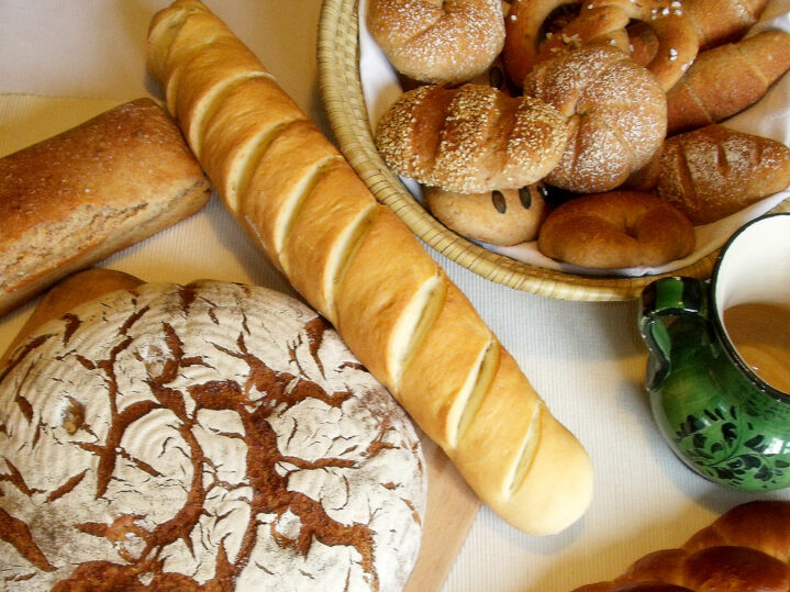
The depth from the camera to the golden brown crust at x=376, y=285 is 858 mm.
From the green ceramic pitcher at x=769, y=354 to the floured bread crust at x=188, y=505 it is 392 mm.
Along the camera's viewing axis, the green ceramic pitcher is 864 mm out.
